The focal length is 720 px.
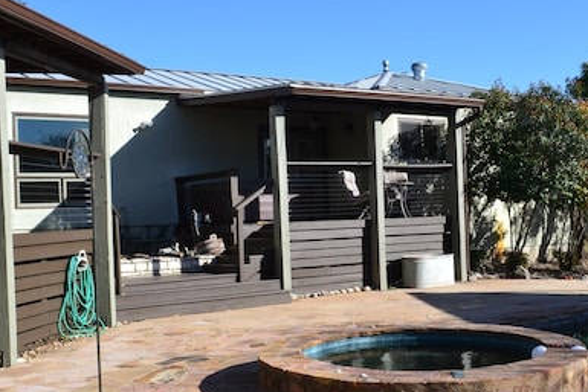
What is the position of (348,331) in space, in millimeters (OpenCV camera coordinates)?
(563, 1394, 7357)

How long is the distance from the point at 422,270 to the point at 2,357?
8.22 meters

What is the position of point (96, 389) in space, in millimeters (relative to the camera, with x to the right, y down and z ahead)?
(-1659, 1633, 6024)

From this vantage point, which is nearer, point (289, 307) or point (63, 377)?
point (63, 377)

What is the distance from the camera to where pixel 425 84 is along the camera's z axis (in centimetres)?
1996

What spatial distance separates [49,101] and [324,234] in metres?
5.23

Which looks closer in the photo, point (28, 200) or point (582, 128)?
point (28, 200)

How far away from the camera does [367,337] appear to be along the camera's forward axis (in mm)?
7344

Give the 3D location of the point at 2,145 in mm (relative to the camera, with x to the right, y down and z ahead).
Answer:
(-2858, -493, 7058)

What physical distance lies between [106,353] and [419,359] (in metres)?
3.31

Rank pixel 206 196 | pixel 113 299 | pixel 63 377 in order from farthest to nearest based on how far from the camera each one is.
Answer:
pixel 206 196 > pixel 113 299 > pixel 63 377

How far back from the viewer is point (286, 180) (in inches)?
476

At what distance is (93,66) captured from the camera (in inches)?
358

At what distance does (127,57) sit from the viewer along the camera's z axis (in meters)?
8.91

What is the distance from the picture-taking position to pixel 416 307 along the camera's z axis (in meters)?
10.7

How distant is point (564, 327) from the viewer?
9.32 metres

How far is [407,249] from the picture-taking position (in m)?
13.9

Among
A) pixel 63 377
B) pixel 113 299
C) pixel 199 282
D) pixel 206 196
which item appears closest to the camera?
pixel 63 377

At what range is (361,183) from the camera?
50.6 ft

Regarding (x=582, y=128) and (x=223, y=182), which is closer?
(x=223, y=182)

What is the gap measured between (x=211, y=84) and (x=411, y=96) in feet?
15.2

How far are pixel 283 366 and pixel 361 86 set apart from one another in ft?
46.9

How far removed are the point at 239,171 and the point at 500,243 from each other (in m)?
7.01
